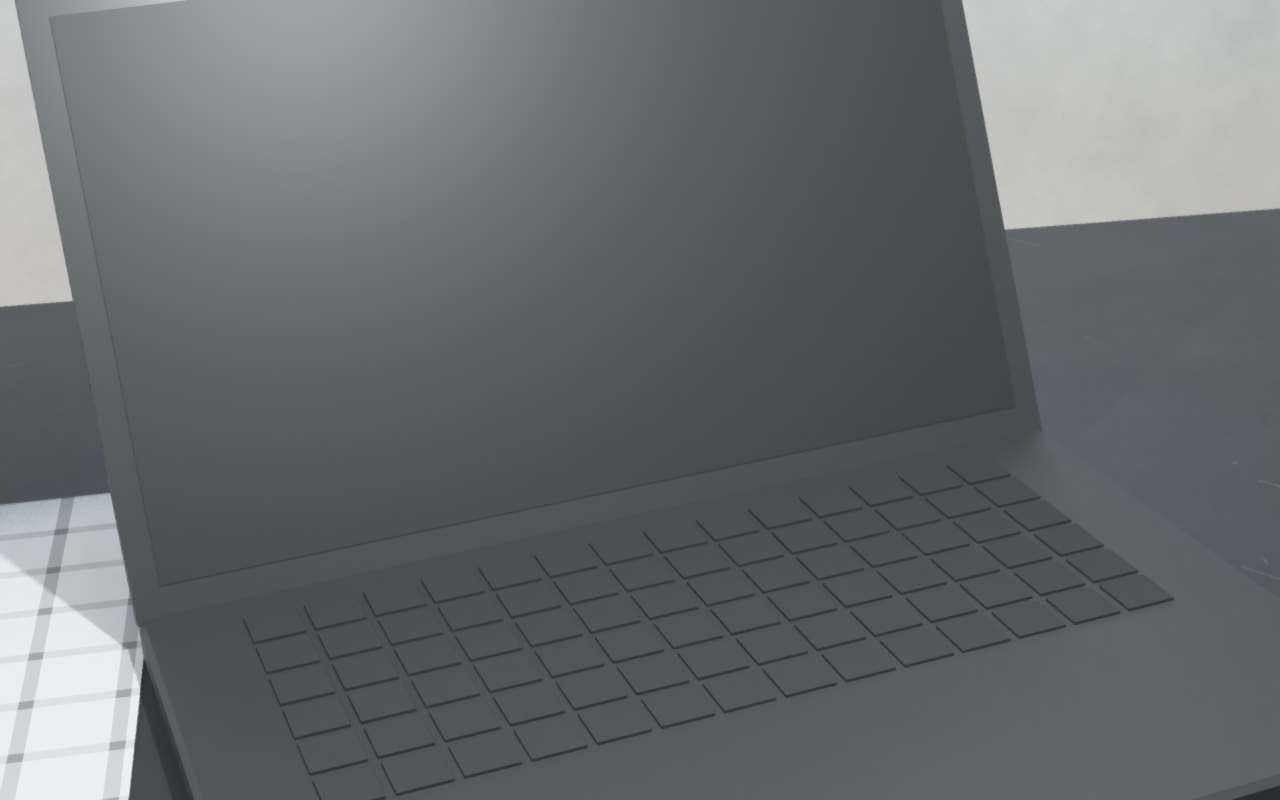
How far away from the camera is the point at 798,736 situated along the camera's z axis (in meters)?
0.55

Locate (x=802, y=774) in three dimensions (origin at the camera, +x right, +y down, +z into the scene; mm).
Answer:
(43, 100, 537)

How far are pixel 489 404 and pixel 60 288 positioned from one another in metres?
0.45

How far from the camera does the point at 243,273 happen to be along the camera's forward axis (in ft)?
2.10

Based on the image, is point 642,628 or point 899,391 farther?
point 899,391

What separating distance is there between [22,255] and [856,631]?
582 mm

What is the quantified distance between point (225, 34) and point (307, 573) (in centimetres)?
17.4

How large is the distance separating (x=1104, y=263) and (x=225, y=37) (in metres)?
0.44

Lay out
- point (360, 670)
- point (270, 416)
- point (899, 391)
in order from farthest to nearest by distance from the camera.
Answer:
1. point (899, 391)
2. point (270, 416)
3. point (360, 670)

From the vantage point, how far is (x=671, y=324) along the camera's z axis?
2.251ft

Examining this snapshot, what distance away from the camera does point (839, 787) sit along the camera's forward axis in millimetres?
531

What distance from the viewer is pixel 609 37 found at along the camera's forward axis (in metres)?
0.68

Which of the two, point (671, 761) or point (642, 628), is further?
point (642, 628)

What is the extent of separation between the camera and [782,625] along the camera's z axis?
608mm

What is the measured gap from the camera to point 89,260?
0.63m

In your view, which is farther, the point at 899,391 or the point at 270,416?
the point at 899,391

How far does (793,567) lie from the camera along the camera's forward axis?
639mm

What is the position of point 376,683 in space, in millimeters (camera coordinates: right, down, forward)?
(-77, 83, 587)

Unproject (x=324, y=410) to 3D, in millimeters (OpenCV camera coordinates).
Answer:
(-101, 3, 647)

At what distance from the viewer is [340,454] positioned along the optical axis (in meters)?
0.65

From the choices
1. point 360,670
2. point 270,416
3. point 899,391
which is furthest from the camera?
point 899,391

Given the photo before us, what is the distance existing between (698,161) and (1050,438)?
0.16 m

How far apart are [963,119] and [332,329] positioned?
242mm
